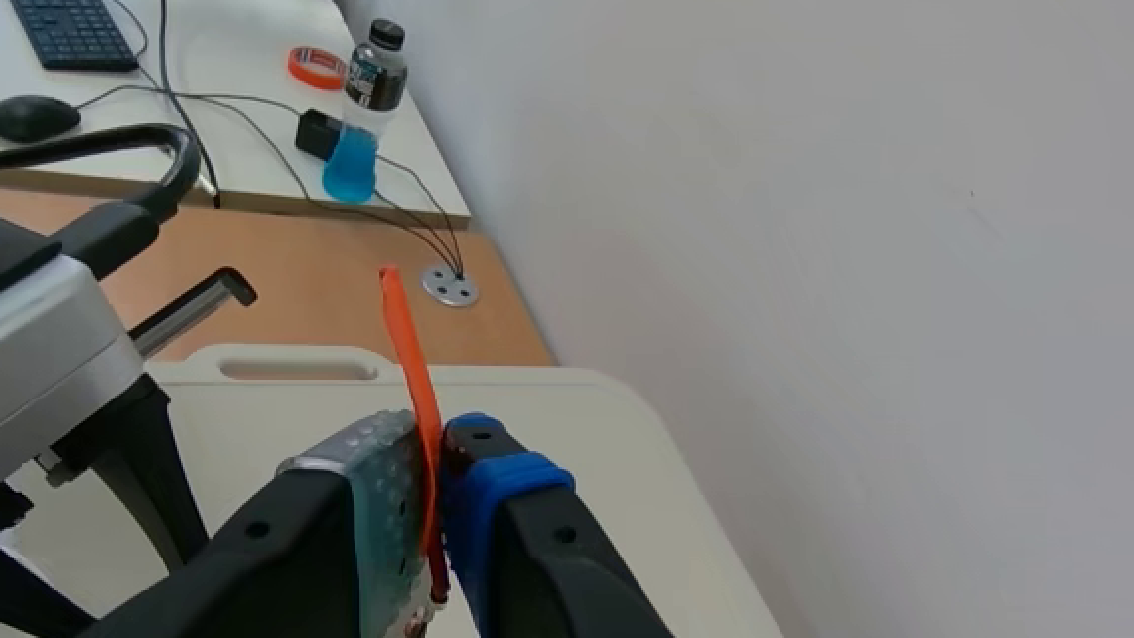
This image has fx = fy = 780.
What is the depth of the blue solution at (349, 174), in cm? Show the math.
True size ≈ 9.1 cm
Opposite edges: (347, 202), (353, 128)
Size in pixels = √((353 - 347)² + (202 - 128)²) = 74 px
Depth = focal length × true size / size in pixels = 780 × 9.1 / 74 = 95.9 cm
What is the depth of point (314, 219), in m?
0.97
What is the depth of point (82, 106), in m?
0.93
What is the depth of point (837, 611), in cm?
63.3
